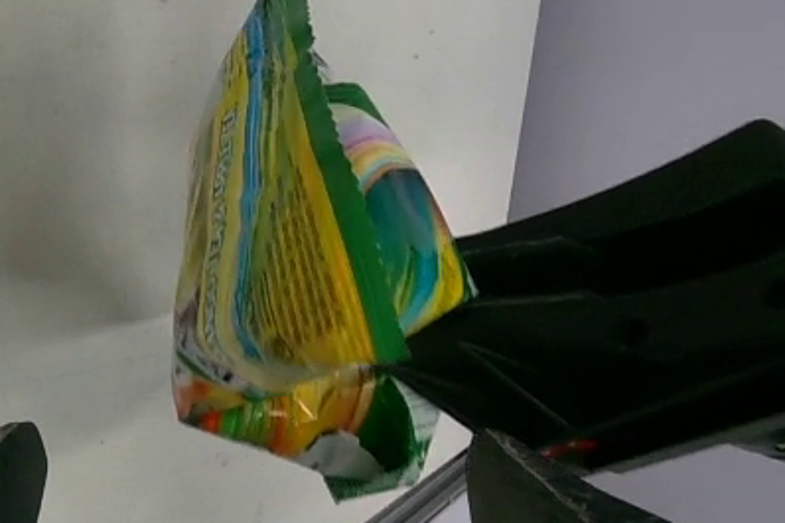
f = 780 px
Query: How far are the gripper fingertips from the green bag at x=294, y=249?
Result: 38 mm
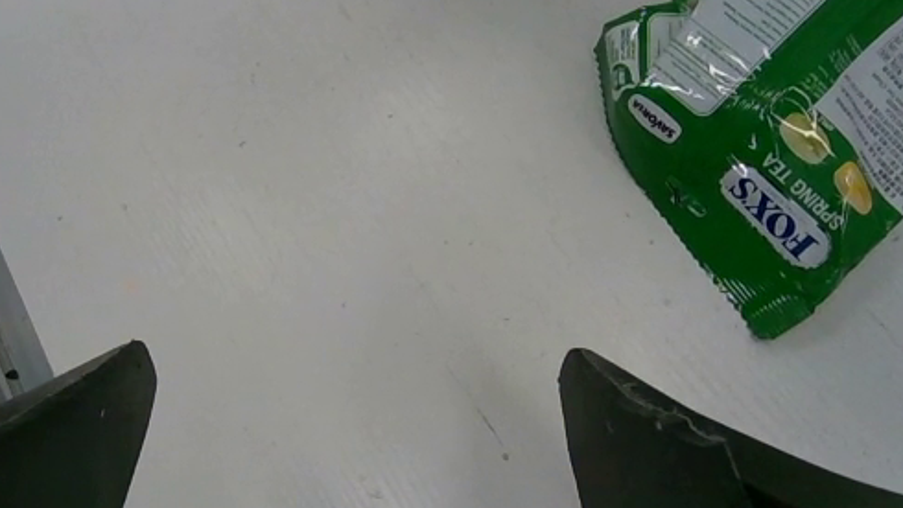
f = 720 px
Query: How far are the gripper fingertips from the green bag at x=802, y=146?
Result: 183 mm
